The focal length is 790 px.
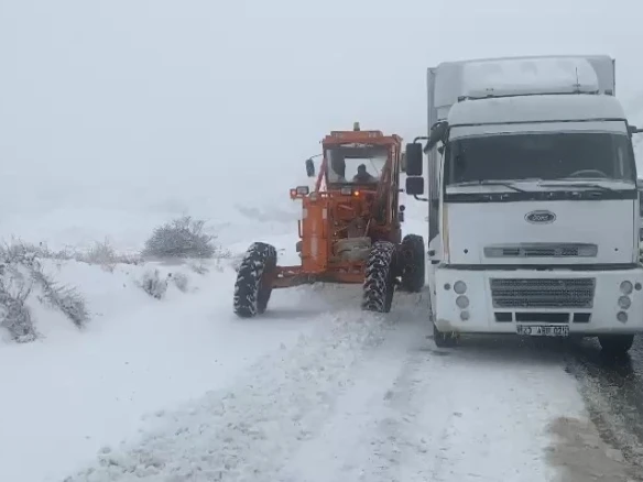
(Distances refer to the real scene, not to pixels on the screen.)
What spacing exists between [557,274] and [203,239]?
14171 mm

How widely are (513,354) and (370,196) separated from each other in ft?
15.4

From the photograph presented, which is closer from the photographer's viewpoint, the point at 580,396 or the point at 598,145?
the point at 580,396

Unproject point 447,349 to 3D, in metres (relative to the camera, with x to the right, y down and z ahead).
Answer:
(1.60, 1.38, 10.03)

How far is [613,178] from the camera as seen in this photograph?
9.11 m

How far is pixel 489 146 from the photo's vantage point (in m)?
9.50

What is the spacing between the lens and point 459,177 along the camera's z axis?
9.48 meters

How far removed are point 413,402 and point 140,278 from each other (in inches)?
273

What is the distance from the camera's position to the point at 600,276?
28.8 ft

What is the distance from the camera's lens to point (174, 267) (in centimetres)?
1615

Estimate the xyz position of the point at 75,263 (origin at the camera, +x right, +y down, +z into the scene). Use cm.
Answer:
(-389, 36, 1267)

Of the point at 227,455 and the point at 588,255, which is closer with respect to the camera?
the point at 227,455

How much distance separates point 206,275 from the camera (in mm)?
16204

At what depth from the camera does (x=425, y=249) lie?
16.7 meters

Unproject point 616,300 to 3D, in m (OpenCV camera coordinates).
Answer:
(3.31, 0.67, 8.81)

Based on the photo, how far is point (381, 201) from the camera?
1376cm

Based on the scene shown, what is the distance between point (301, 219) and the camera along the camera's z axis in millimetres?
12617

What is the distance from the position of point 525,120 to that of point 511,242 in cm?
163

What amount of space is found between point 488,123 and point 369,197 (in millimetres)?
4209

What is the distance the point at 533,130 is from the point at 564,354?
2810mm

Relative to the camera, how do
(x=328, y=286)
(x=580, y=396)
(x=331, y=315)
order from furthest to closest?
1. (x=328, y=286)
2. (x=331, y=315)
3. (x=580, y=396)

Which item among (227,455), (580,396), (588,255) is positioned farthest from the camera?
(588,255)

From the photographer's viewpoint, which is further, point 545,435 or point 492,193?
point 492,193
